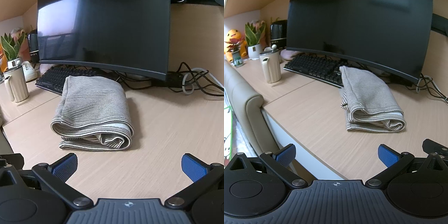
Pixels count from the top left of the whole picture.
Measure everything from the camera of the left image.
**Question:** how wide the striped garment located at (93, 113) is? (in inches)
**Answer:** 5.9 inches

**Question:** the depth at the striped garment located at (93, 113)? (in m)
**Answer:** 0.321 meters

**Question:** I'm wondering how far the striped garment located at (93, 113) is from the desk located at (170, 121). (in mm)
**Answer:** 180 millimeters

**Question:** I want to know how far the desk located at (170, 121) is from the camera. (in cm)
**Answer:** 37.4 centimeters

